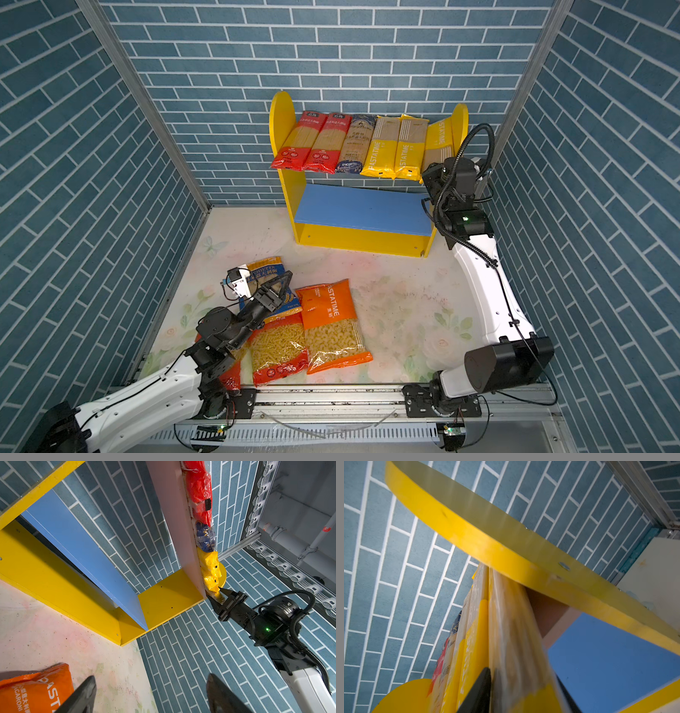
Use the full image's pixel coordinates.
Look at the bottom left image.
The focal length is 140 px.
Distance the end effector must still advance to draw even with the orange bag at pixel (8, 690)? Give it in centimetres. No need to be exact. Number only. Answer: 6
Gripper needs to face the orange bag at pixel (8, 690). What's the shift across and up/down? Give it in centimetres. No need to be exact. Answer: left by 19 / down by 10
